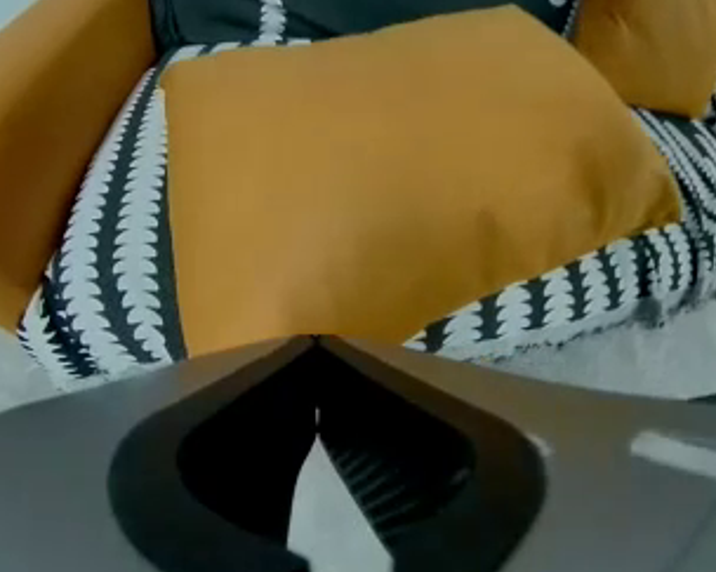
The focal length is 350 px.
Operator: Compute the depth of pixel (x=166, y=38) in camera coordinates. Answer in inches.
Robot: Along the camera's viewing axis, pixel (x=166, y=38) is 18.4 inches out.
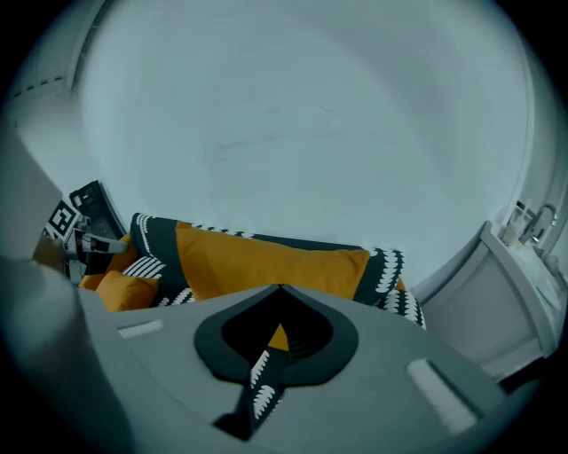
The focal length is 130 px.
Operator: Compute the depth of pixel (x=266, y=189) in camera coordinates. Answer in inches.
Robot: Along the camera's viewing axis, pixel (x=266, y=189) is 14.3 inches out.
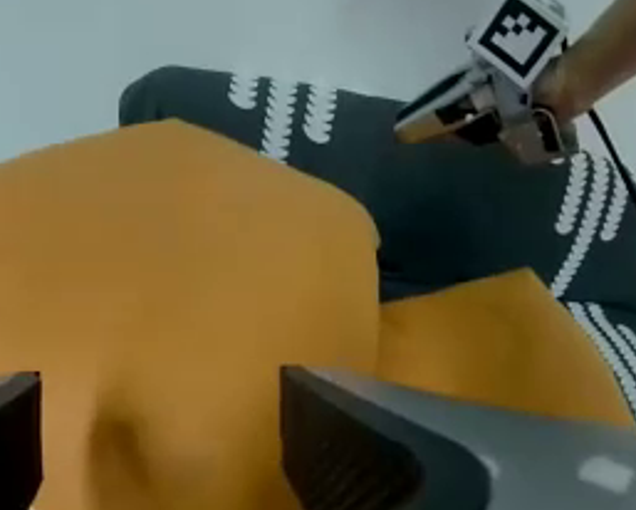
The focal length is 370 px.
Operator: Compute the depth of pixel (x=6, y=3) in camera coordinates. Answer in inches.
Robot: Along the camera's viewing axis, pixel (x=6, y=3) is 17.7 inches out.
